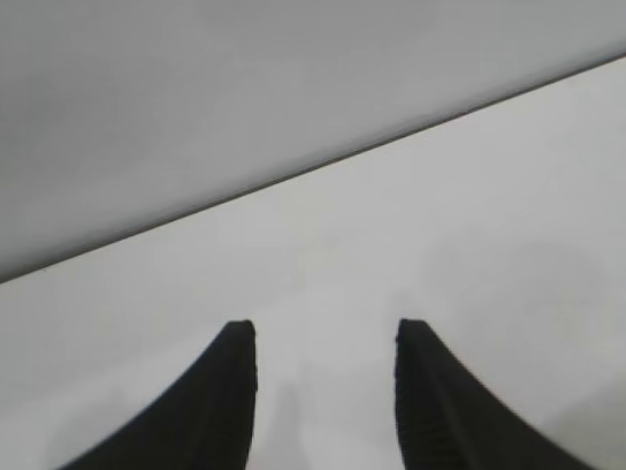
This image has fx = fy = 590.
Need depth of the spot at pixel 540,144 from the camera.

Estimated at 35.8 centimetres.

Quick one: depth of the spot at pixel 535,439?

About 7.8 centimetres.

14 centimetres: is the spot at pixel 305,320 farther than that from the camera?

yes

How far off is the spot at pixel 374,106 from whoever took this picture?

Maybe 32.7 centimetres.

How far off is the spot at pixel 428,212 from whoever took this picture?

I'd say 33.2 centimetres.

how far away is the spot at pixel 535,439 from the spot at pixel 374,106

I get 26.8 centimetres.

